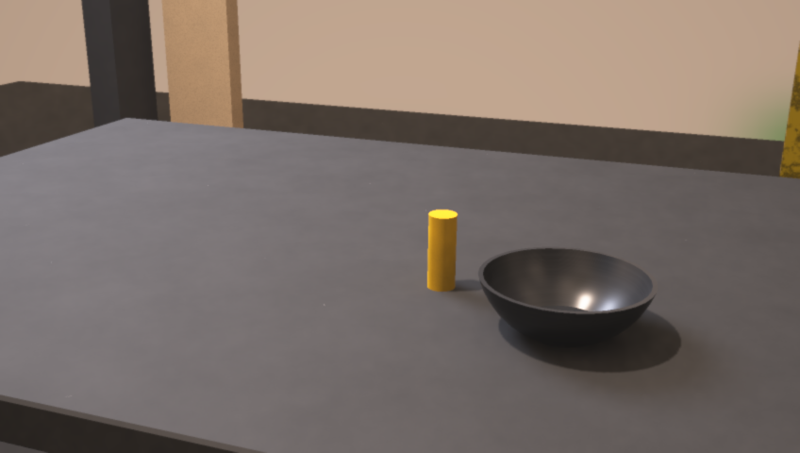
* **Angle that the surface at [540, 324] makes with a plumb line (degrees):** 28
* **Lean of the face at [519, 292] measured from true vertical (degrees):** 43
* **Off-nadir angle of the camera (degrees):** 71
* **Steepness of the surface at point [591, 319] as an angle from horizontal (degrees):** 70
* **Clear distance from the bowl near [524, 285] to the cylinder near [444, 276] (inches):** 1.4
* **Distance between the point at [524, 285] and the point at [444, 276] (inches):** 2.2
